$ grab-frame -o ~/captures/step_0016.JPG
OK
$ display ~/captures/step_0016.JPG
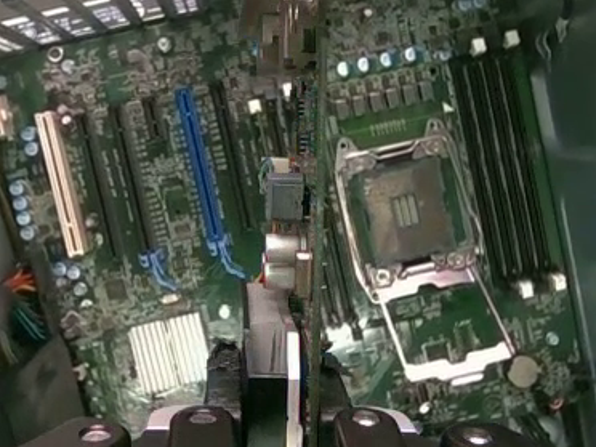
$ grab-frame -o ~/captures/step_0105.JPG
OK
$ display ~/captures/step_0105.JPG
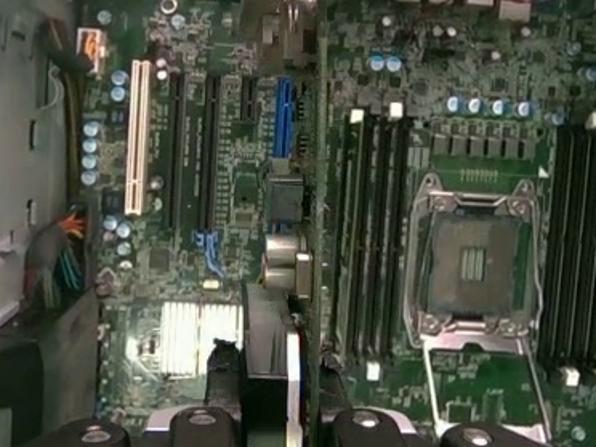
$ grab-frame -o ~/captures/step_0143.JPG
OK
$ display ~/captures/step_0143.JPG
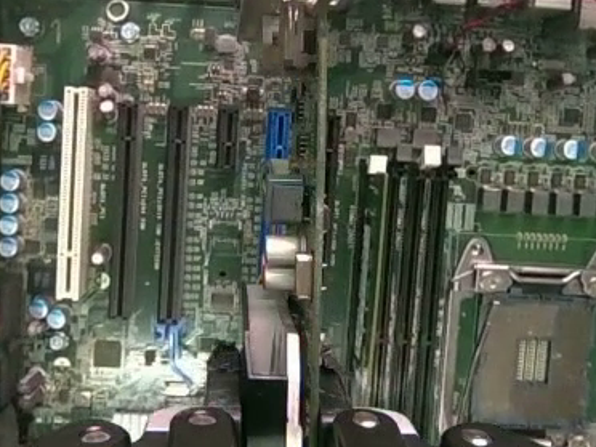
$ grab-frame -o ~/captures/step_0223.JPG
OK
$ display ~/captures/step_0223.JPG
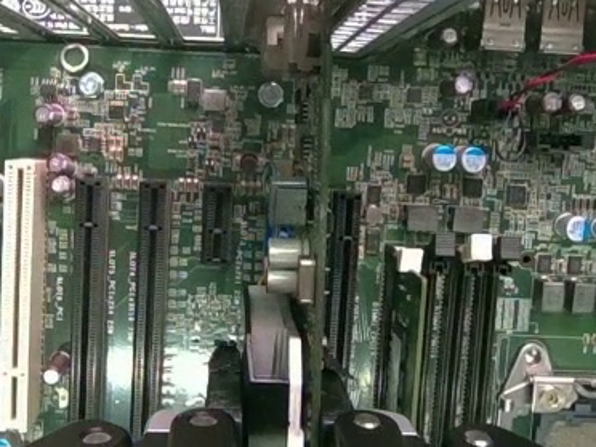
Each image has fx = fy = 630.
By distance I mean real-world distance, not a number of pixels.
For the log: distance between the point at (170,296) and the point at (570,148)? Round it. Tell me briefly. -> Around 5 inches.
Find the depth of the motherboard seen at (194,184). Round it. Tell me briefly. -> Depth: 8 inches.
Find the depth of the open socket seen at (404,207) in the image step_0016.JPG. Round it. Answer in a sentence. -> Its depth is about 15 inches.
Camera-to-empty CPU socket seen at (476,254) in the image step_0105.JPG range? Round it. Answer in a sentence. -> The empty CPU socket seen at (476,254) in the image step_0105.JPG sits about 15 inches away.
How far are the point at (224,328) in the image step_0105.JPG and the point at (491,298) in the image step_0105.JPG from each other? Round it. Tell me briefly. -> Straight line: 6 inches.
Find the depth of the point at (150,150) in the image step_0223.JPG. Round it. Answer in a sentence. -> It's roughly 8 inches from the lens.
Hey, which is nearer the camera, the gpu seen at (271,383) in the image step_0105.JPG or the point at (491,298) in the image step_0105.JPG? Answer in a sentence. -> The gpu seen at (271,383) in the image step_0105.JPG is the nearer one.
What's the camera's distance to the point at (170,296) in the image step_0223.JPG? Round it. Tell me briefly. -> Maybe 8 inches.
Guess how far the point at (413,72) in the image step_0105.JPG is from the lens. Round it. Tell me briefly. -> Close to 14 inches.
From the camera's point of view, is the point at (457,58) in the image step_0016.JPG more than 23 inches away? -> No
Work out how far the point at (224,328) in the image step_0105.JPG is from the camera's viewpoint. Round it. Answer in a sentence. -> I'd say 15 inches.
